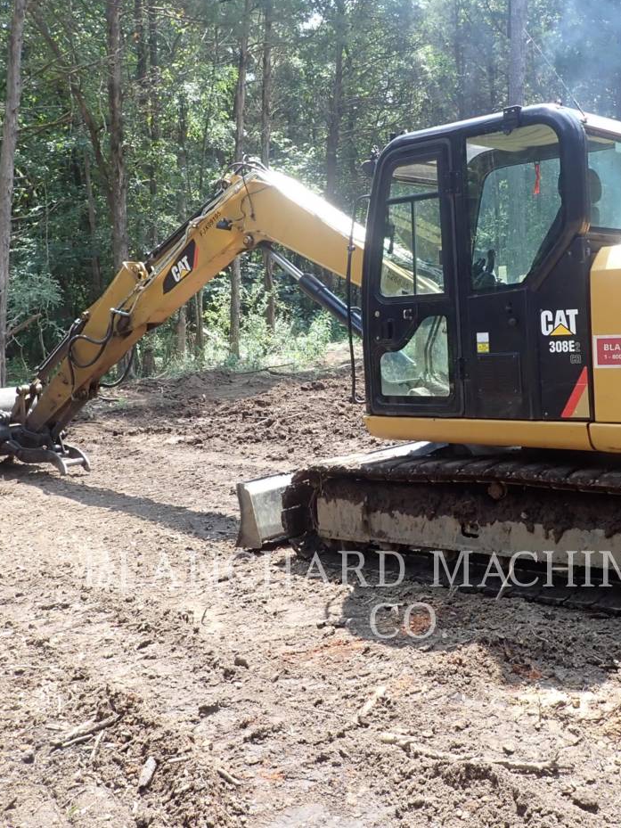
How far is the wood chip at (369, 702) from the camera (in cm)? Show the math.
Edges: (384, 686), (356, 722)
Physical size ≈ 19.1 cm
Apparent size = √((384 − 356)² + (722 − 686)²) = 46 px
Focal length ≈ 880 px
Distance = focal length × physical size / apparent size = 880 × 19.1 / 46 = 365.4 cm
